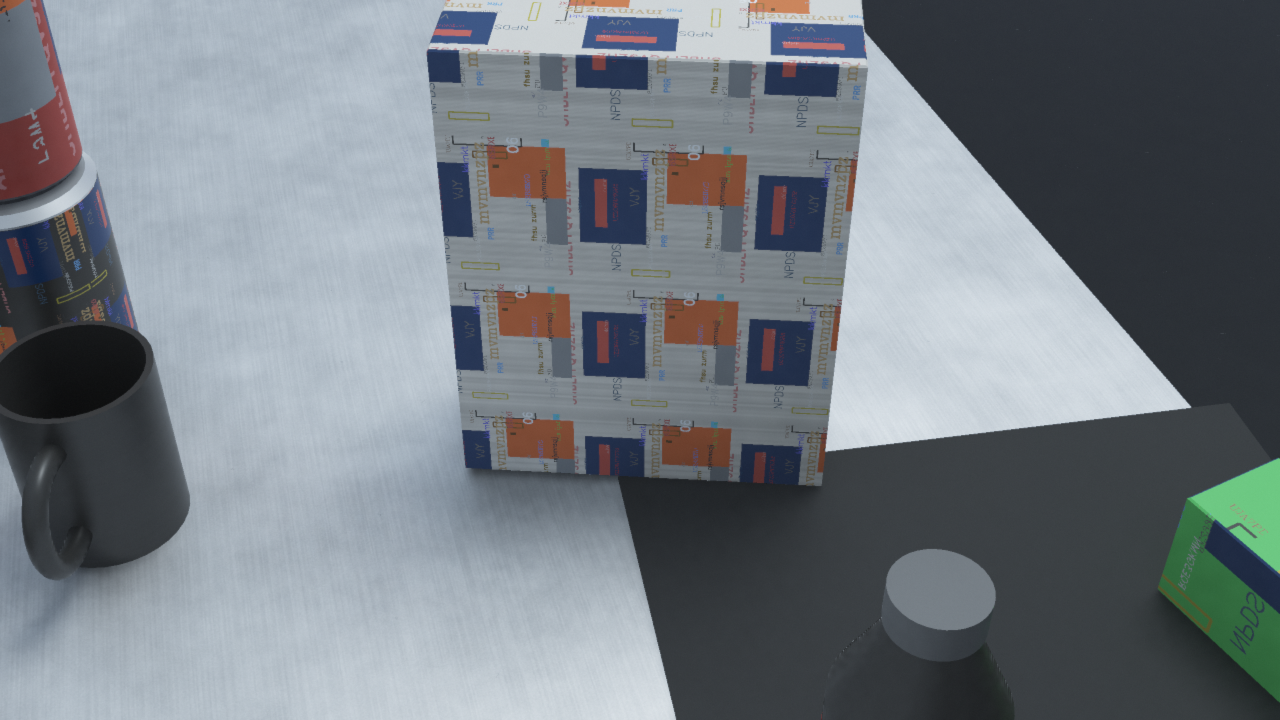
Query: How long would a straight line from the surface at x=703, y=212 to the mug near x=94, y=453 be? (in inches) A rough figure will do.
Result: About 10 in.
Query: Checking: how far is the surface at x=422, y=164 from my camera right now? (in inches) A rough figure will do.
Result: About 35 in.
Query: how far away is the box near x=647, y=230 from the camera in this shot
(in inches) A rough figure will do.
Result: About 23 in.
Query: What depth would a depth sensor at the camera report for the mug near x=94, y=453? (in inches) A rough figure will do.
Result: About 24 in.
Query: Please verify whether the lens is less than 49 in from the surface at x=764, y=407.
Result: Yes.
Query: Compute the depth of the surface at x=703, y=212 in camera coordinates. (in inches) A rough figure will do.
Result: About 23 in.
Query: With the surface at x=554, y=246 as zero, what's the depth of the surface at x=1171, y=36? (in inches) A rough figure will do.
Result: About 89 in.
